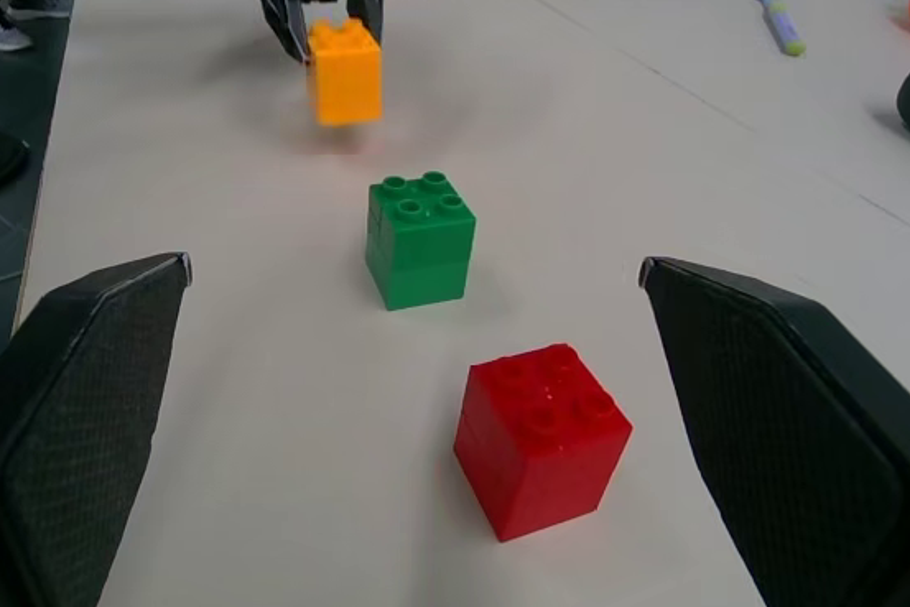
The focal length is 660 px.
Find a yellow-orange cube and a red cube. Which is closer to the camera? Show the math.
Yellow-orange cube: pixel (346, 53), depth: about 28.5 cm
Red cube: pixel (543, 435), depth: about 14.8 cm
Comparison: 14.8 < 28.5
Closer: red cube
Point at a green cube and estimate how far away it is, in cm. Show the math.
Position in the image: (420, 221)
Opposite edges: (421, 178), (421, 303)
Size in pixels = 303 - 178 = 125 px
Actual size: about 4.5 cm
Depth = focal length * actual size / size in pixels = 660 * 4.5 / 125 = 23.8 cm
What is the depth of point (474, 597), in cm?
15.5
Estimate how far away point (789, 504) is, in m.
0.066
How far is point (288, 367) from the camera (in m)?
0.211
